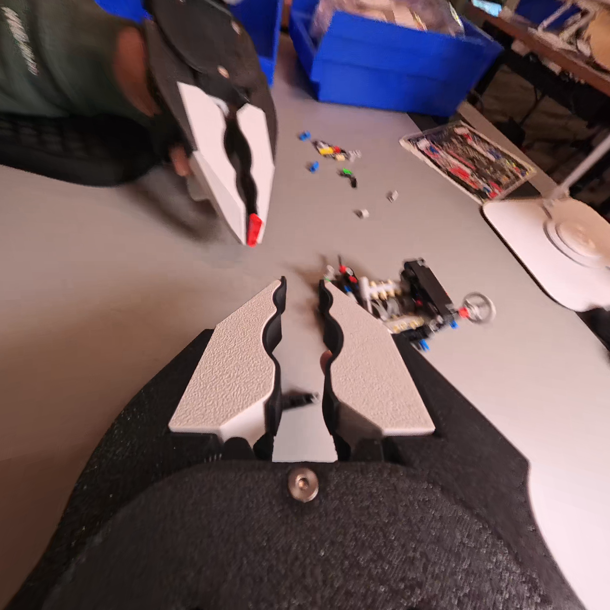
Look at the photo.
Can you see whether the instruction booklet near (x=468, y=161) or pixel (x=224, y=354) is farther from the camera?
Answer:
instruction booklet near (x=468, y=161)
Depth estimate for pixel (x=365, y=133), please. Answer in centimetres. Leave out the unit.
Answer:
39.1
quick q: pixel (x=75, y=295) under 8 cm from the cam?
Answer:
No.
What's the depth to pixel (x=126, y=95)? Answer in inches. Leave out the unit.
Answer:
8.3
